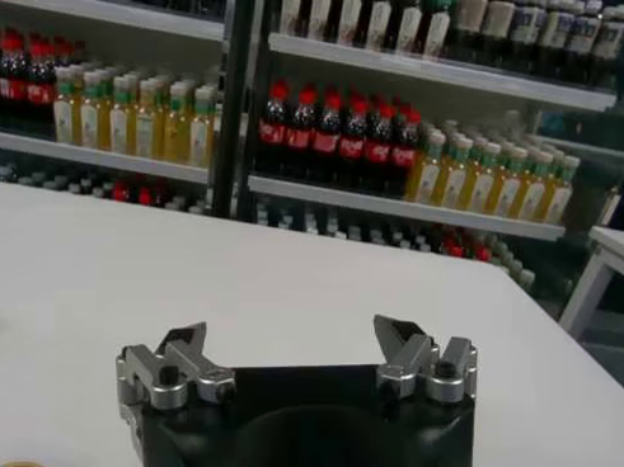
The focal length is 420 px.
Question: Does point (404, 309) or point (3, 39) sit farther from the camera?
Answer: Point (3, 39) is deeper.

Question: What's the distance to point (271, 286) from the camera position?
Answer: 48.1 centimeters or so.

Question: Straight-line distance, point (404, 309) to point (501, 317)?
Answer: Roughly 12.4 centimeters.

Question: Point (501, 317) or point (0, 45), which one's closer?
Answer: Looks like point (501, 317).

